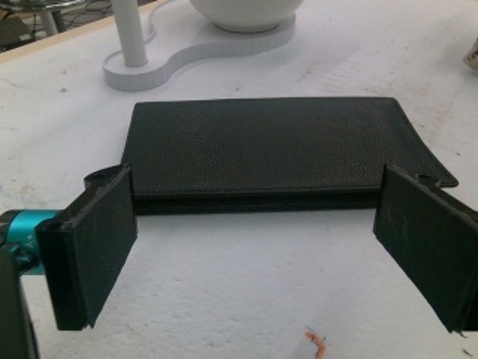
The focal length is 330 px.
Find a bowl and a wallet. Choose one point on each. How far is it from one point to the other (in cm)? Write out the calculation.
Bowl: at (239, 15), depth ≈ 31.0 cm
Wallet: at (244, 154), depth ≈ 19.4 cm
Offset across the image ≈ 14.2 cm
Depth offset = 31.0 - 19.4 = 11.6 cm
Total distance = √(offset across the image² + depth offset²) = √(14.2² + 11.6²) = 18.3 cm
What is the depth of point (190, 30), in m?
0.34
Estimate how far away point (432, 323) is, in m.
0.14
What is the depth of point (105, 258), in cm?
7.9
